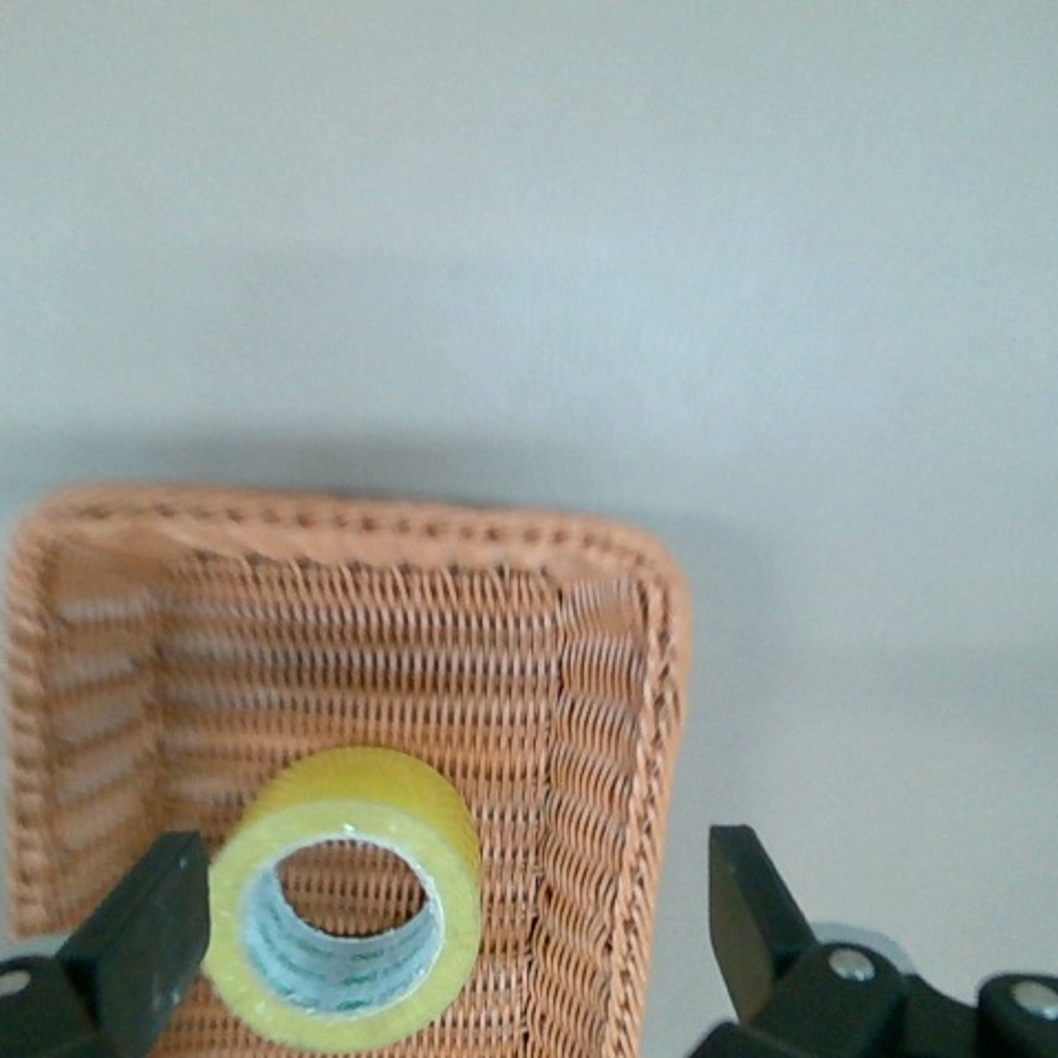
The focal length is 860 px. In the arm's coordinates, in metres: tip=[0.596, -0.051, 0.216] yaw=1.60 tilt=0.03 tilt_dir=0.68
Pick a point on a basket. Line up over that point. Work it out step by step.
Basket: pixel (598, 664)
Spot straight below the gripper: (476, 611)
Offset right in the image: about 0.048 m
Offset up in the image: about -0.015 m
Image right, in the arm's axes = (cos(yaw), sin(yaw)) = (cos(1.60), sin(1.60)) = (-0.029, 1.000)
Image up, in the arm's axes = (-sin(yaw), cos(yaw)) = (-1.000, -0.029)
Move = offset right * image right + offset up * image up = 0.048 * (-0.029, 1.000) + (-0.015) * (-1.000, -0.029) = (0.014, 0.048) m
New position = tip + move = (0.596, -0.051) + (0.014, 0.048) = (0.610, -0.003) m
Distance to move = sqrt(0.014^2 + 0.048^2) = 0.050 m
Lined up before the move (within 0.02 m)? 0.050 >= 0.02, so no
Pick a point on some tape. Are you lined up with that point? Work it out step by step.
Tape: pixel (344, 827)
Spot straight below the gripper: (476, 611)
Offset right in the image: about -0.052 m
Offset up in the image: about -0.075 m
Image right, in the arm's axes = (cos(yaw), sin(yaw)) = (cos(1.60), sin(1.60)) = (-0.029, 1.000)
Image up, in the arm's axes = (-sin(yaw), cos(yaw)) = (-1.000, -0.029)
Move = offset right * image right + offset up * image up = -0.052 * (-0.029, 1.000) + (-0.075) * (-1.000, -0.029) = (0.077, -0.050) m
New position = tip + move = (0.596, -0.051) + (0.077, -0.050) = (0.673, -0.101) m
Distance to move = sqrt(0.077^2 + (-0.050)^2) = 0.092 m
Lined up (within 0.02 m)? 0.092 >= 0.02, so no
